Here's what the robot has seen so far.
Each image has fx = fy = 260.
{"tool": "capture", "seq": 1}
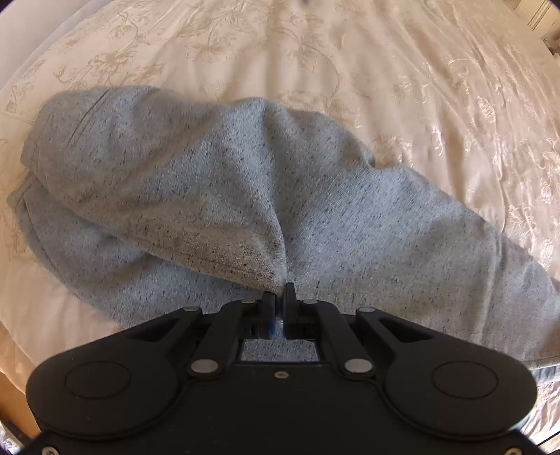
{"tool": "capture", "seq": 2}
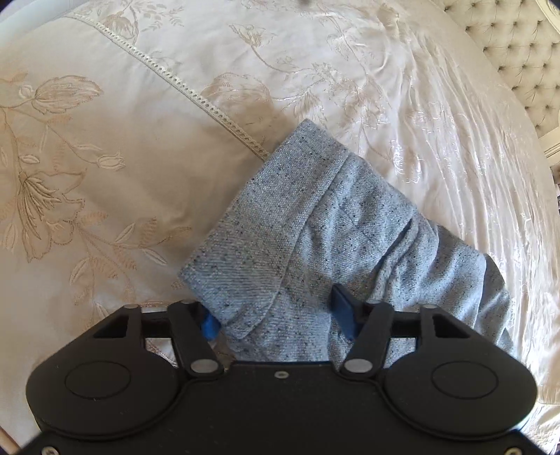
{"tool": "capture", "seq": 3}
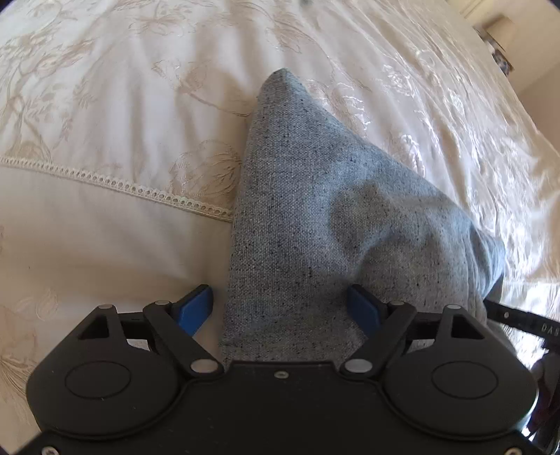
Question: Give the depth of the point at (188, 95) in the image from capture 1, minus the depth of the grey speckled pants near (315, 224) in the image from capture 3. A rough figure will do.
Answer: 111 mm

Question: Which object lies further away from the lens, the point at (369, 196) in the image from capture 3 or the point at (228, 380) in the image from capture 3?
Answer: the point at (369, 196) in the image from capture 3

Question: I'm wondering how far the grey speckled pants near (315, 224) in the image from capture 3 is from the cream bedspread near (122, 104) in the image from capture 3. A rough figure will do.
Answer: 153 mm

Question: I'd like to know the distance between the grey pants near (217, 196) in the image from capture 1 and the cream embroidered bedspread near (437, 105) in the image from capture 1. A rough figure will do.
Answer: 322 mm

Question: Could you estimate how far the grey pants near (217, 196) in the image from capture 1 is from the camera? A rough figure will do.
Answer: 164 mm

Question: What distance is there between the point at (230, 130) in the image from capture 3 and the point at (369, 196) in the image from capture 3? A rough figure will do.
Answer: 101 mm

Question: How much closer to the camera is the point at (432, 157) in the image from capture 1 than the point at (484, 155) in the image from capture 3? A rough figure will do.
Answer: 71 mm

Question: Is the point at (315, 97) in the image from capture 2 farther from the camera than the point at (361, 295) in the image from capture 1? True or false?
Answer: true

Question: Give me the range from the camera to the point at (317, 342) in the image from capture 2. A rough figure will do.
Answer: 130 mm

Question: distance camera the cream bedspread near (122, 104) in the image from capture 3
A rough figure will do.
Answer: 139 mm

